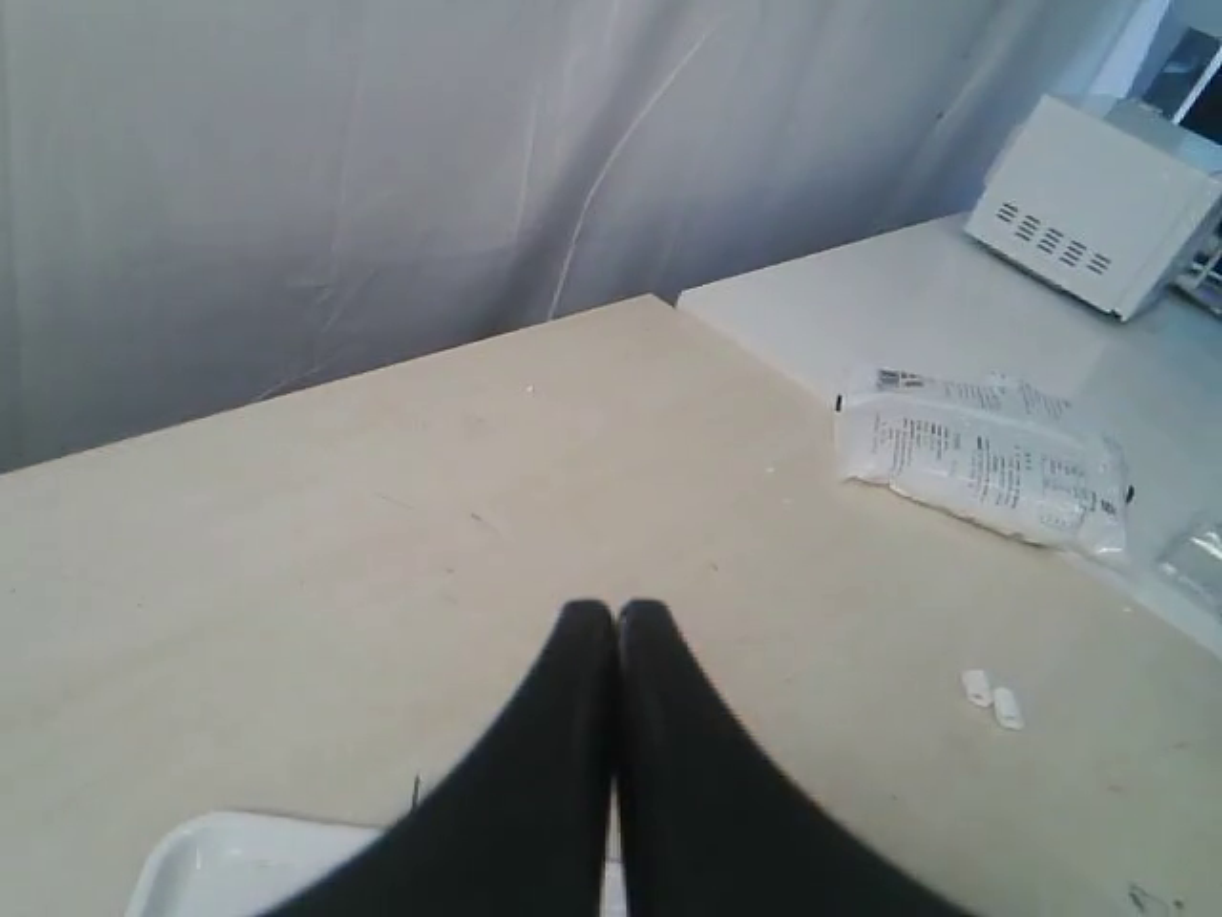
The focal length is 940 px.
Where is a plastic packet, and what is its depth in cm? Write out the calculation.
Location: (984, 461)
Edges: (838, 395), (1131, 500)
Span in the image = √((1131 - 838)² + (500 - 395)²) = 311 px
True span ≈ 28.9 cm
Distance = focal length · true span / span in the image = 940 · 28.9 / 311 = 87.4 cm
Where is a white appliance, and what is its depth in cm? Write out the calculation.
Location: (1098, 201)
Edges: (1005, 145), (1199, 251)
Span in the image = √((1199 - 1005)² + (251 - 145)²) = 221 px
True span ≈ 32.8 cm
Distance = focal length · true span / span in the image = 940 · 32.8 / 221 = 139.5 cm
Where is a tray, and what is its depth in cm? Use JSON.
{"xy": [212, 862], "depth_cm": 42.9}
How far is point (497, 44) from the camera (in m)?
0.804
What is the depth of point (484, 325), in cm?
101.7
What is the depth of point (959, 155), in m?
1.619
